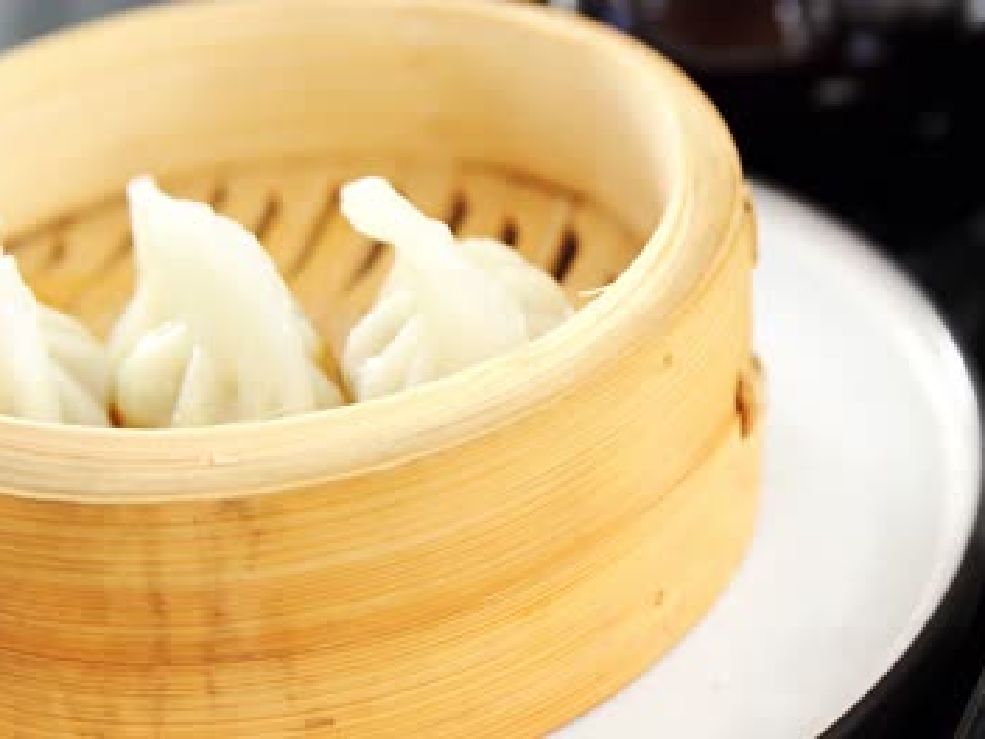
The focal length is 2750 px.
Along the camera's viewing axis, the pleated dumpling wrapper near (211, 326) is 509 mm out.
